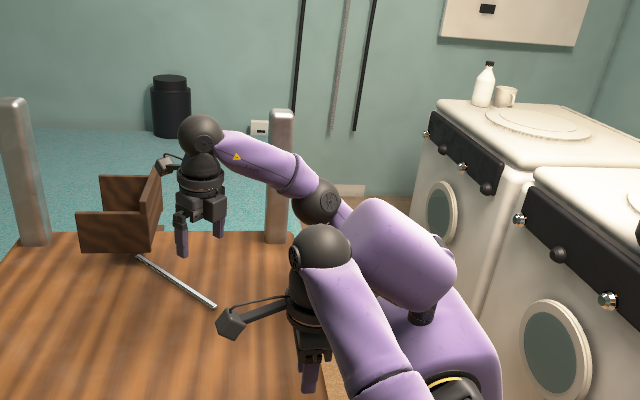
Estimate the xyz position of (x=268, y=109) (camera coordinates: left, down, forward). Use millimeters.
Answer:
(319, -560, 2856)

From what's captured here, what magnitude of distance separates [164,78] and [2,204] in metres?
1.08

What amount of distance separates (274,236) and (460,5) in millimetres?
2223

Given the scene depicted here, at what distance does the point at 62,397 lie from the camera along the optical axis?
2.105 ft

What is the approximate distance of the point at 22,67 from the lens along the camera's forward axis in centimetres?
253.1

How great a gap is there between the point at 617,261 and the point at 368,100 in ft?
6.51

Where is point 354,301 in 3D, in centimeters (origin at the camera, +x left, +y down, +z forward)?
(-3.2, 9.5, 43.0)

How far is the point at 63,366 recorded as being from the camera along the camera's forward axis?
2.260 feet

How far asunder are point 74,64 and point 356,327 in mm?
2708

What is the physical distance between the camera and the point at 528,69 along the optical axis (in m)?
3.01

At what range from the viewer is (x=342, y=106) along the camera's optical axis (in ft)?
9.59

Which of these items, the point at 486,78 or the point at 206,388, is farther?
the point at 486,78

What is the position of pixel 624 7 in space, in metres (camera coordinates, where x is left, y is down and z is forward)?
(-1.930, -1.220, 2.924)

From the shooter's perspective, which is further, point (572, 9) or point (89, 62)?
point (572, 9)

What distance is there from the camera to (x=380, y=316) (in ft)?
1.42

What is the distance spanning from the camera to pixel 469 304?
1.94m

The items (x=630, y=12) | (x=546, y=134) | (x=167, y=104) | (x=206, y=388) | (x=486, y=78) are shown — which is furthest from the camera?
(x=630, y=12)

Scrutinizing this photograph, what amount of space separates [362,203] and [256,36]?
89.37 inches

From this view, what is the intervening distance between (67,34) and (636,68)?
3.35 meters

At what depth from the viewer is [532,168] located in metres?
1.65

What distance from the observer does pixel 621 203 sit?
132.7 cm

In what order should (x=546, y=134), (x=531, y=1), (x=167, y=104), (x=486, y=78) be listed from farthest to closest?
1. (x=531, y=1)
2. (x=167, y=104)
3. (x=486, y=78)
4. (x=546, y=134)
